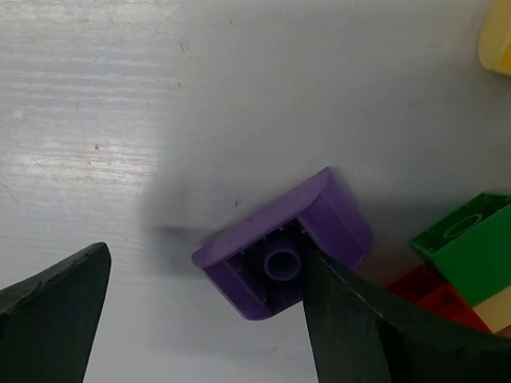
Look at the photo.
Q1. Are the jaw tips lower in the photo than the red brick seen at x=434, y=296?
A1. No.

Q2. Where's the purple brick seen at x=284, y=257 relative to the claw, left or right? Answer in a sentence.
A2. The purple brick seen at x=284, y=257 lies to the gripper's right.

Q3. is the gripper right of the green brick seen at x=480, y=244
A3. no

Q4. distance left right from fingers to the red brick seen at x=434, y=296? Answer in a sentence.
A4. The side-to-side move that centers the gripper on the red brick seen at x=434, y=296 is 3 inches to the right.

